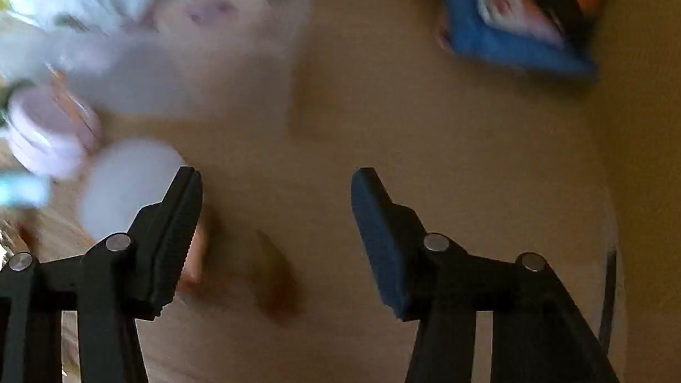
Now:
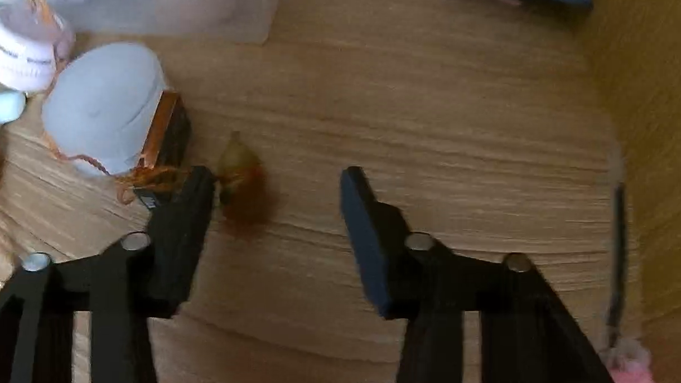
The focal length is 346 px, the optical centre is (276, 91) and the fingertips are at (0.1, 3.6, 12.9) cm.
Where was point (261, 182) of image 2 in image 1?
[287, 276]
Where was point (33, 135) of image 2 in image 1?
[64, 218]
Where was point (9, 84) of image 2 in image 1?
[37, 172]
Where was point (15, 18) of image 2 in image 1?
[38, 108]
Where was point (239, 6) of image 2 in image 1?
[261, 101]
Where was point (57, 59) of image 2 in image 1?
[84, 152]
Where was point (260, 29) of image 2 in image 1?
[282, 120]
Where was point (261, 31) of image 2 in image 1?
[283, 122]
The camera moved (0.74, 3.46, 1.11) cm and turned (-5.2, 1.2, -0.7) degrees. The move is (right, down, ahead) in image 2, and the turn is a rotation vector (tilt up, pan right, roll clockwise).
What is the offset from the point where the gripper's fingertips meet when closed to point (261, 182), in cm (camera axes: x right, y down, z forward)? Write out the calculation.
In image 1: (287, 276)
Lens distortion: too large to triangulate
Depth by eye ≈ 14.3 cm
Right of the camera = (x - centre x) · depth / focal length = (261 - 276) · 14.3 / 346 = -0.6 cm
Down from the camera = (y - centre y) · depth / focal length = (182 - 91) · 14.3 / 346 = 3.8 cm
From the fingertips = (right, down, depth) - fingertips = (-0.6, 3.8, 14.3) - (0.1, 3.6, 12.9) = (-0.7, 0.2, 1.4) cm
If I closed now, would that point be between the fingertips? maybe
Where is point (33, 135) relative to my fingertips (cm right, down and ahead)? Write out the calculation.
In image 1: (64, 218)
Lens distortion: too large to triangulate
Depth by eye ≈ 16.7 cm
Right of the camera ≈ -14.5 cm
Down from the camera ≈ 2.6 cm
From the fingertips = (right, down, depth) - fingertips = (-14.5, 2.6, 16.7) - (0.1, 3.6, 12.9) = (-14.6, -1.0, 3.8) cm
If I closed now, would that point be between the fingertips? no
